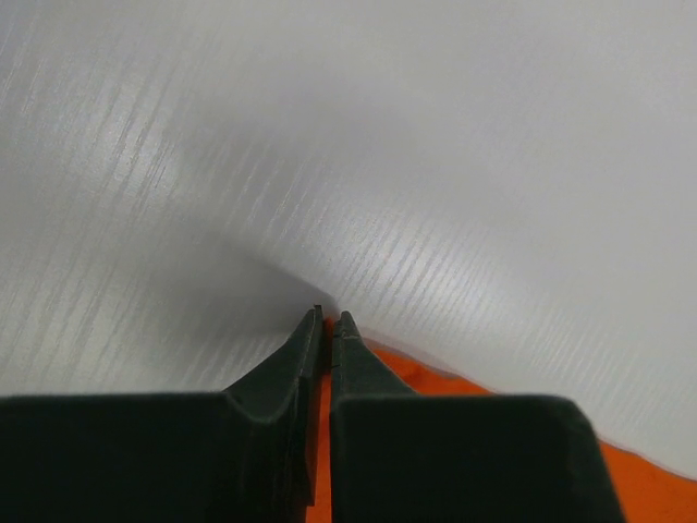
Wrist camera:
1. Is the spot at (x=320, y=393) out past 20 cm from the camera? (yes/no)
No.
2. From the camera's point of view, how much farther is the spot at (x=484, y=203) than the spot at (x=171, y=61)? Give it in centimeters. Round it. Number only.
4
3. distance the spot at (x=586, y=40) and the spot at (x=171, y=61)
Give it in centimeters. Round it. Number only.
14
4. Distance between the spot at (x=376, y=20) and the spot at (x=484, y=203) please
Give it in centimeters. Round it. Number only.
7
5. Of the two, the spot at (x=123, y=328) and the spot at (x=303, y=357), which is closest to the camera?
spot at (x=303, y=357)
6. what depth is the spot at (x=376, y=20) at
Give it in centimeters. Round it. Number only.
13
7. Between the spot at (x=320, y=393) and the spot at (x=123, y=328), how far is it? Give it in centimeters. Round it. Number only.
7
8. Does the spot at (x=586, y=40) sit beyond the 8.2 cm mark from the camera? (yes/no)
Yes.
